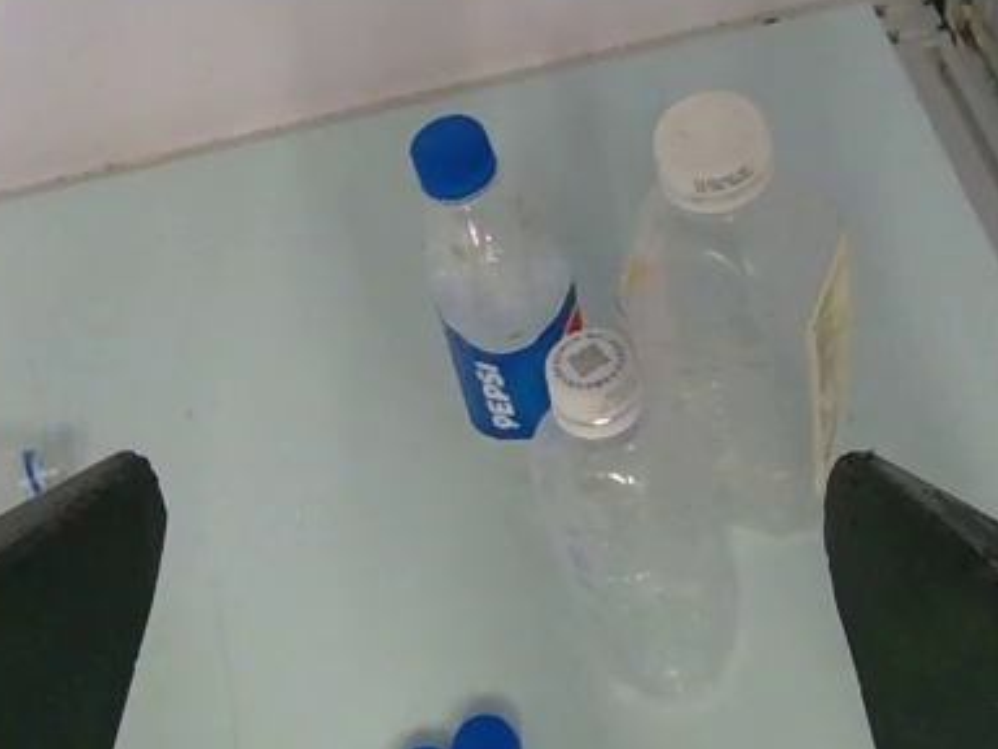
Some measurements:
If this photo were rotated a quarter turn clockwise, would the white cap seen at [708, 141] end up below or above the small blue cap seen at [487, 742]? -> below
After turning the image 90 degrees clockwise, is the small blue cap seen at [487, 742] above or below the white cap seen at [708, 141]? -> above
